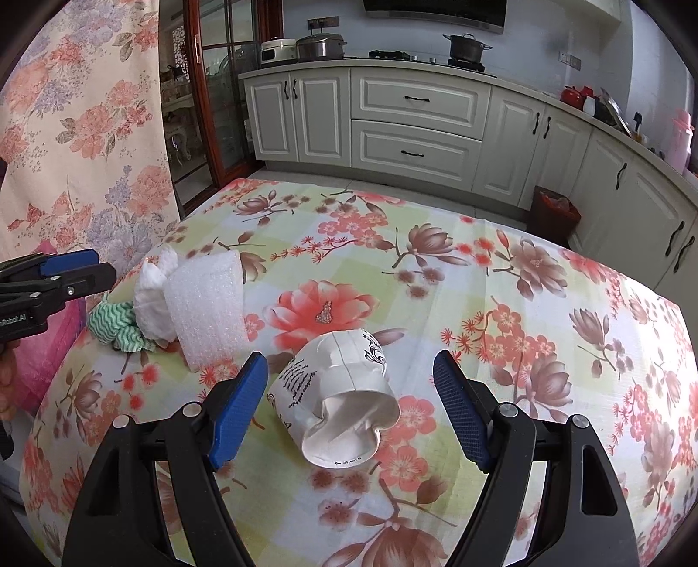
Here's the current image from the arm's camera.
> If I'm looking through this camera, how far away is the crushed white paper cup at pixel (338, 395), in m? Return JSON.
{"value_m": 0.104}
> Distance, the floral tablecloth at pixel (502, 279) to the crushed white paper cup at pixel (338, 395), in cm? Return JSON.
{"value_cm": 19.6}
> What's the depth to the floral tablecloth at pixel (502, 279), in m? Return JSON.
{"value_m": 0.223}
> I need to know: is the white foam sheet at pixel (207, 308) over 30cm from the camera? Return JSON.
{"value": false}
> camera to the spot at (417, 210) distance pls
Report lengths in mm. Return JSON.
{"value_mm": 297}
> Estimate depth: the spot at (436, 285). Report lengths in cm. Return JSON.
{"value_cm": 22.1}
